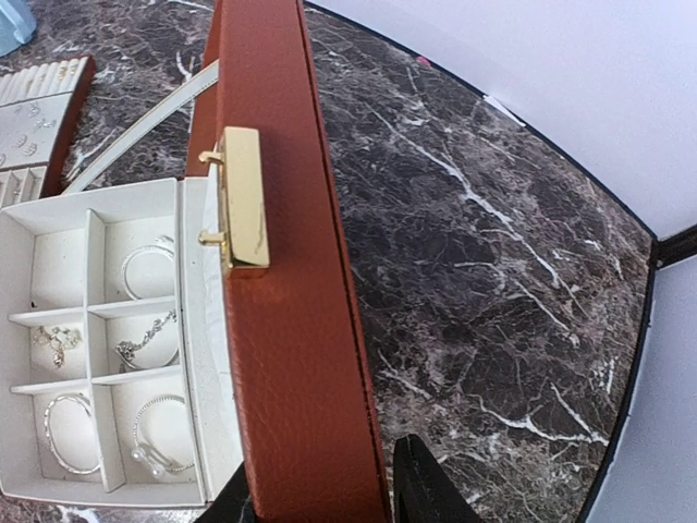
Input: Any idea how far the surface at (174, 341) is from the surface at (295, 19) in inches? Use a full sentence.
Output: The distance separating the surface at (174, 341) and the surface at (295, 19) is roughly 9.5 inches.
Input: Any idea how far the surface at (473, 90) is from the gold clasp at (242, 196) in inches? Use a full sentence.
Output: The distance separating the surface at (473, 90) and the gold clasp at (242, 196) is roughly 17.4 inches.
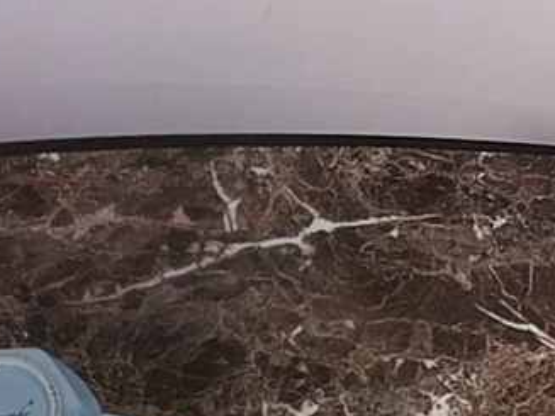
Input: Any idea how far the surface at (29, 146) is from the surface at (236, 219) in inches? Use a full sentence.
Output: The distance separating the surface at (29, 146) and the surface at (236, 219) is roughly 7.2 inches.
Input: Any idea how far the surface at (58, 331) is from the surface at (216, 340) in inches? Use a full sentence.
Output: The distance separating the surface at (58, 331) and the surface at (216, 340) is roughly 4.0 inches.
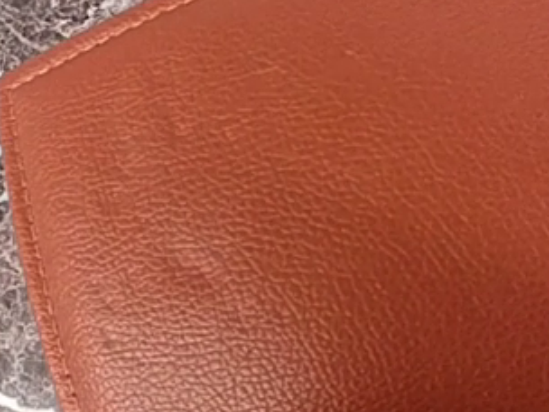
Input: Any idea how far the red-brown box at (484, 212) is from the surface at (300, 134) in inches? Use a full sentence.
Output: The distance separating the red-brown box at (484, 212) and the surface at (300, 134) is roughly 1.4 inches.
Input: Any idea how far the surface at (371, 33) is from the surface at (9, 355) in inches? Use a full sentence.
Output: The distance separating the surface at (371, 33) and the surface at (9, 355) is roughly 7.3 inches.
